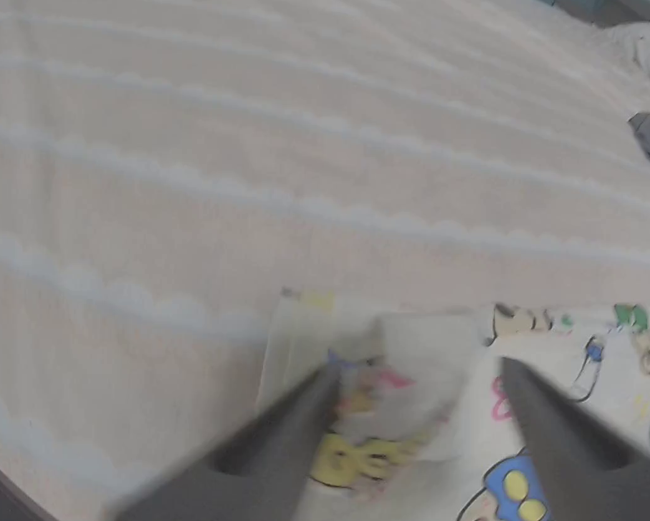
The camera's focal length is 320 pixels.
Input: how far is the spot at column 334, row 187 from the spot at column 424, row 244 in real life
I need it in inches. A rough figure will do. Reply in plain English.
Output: As the crow flies, the spot at column 424, row 244 to the spot at column 334, row 187 is 3 inches.
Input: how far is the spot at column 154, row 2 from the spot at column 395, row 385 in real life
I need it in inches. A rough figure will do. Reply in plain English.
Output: As the crow flies, the spot at column 395, row 385 to the spot at column 154, row 2 is 17 inches.
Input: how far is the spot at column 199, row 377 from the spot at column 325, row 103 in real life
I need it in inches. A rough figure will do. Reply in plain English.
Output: As the crow flies, the spot at column 325, row 103 to the spot at column 199, row 377 is 8 inches.
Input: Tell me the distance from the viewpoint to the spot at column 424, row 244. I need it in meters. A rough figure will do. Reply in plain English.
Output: The spot at column 424, row 244 lies at roughly 0.19 meters from the camera.
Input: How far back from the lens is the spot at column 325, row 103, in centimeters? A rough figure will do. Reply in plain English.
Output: The camera is separated from the spot at column 325, row 103 by 24 centimeters.
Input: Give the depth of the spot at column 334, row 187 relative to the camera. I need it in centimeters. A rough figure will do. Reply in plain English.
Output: Relative to the camera, the spot at column 334, row 187 sits at a depth of 20 centimeters.
